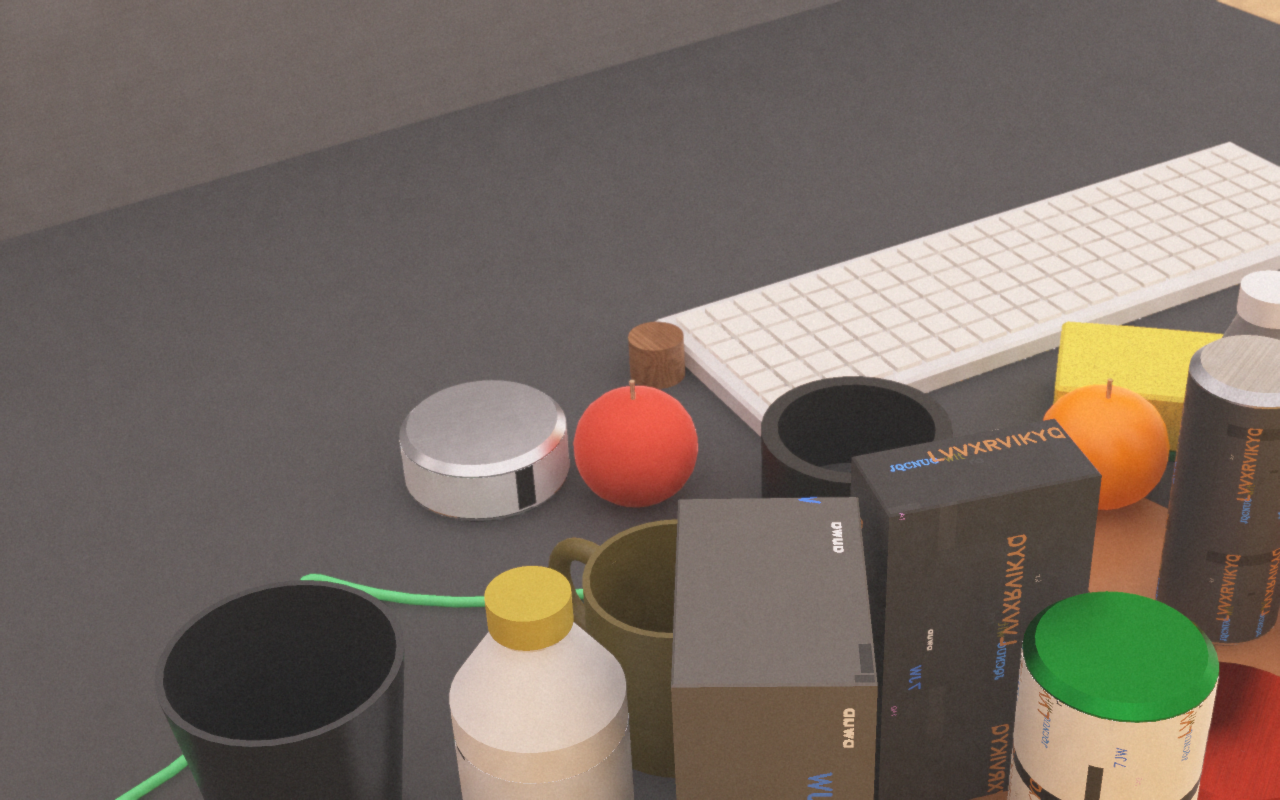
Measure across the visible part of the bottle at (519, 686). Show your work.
Real span ≈ 6.2 cm
Endpoints: (450, 691), (624, 679)
Span in the image = √((624 − 450)² + (691 − 679)²) = 174 px
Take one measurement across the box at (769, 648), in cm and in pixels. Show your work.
Real span ≈ 6.4 cm
Endpoints: (673, 648), (873, 648)
Span in the image = 873 − 673 = 200 px
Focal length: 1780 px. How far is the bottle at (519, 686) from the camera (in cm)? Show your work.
Distance from the camera = focal length × real span ÷ span in the image = 1780 × 6.2 ÷ 174 = 63.4 cm
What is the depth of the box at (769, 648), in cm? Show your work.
Distance from the camera = focal length × real span ÷ span in the image = 1780 × 6.4 ÷ 200 = 57.0 cm
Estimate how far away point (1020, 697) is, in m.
0.63
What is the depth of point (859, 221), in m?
1.14
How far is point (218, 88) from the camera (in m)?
1.21
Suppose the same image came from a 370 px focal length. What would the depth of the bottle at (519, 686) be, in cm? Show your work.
Distance from the camera = focal length × real span ÷ span in the image = 370 × 6.2 ÷ 174 = 13.2 cm
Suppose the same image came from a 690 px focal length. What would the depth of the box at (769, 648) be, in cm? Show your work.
Distance from the camera = focal length × real span ÷ span in the image = 690 × 6.4 ÷ 200 = 22.1 cm
